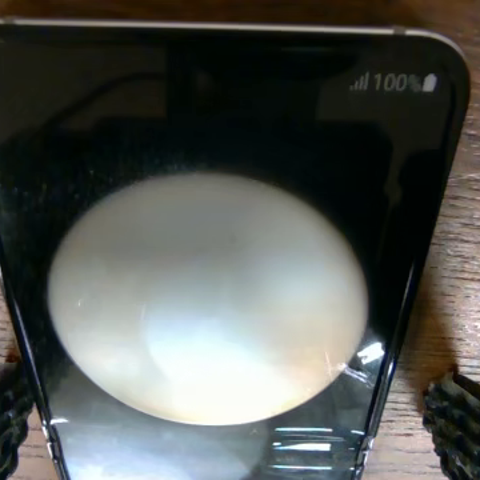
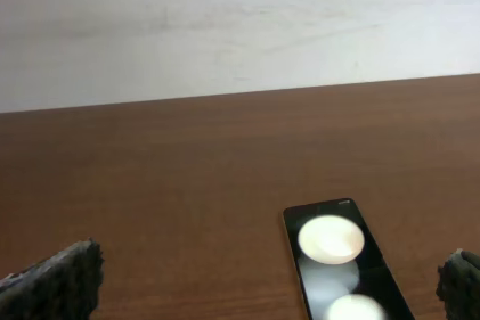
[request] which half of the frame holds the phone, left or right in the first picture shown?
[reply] left
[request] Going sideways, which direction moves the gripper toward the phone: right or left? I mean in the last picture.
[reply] right
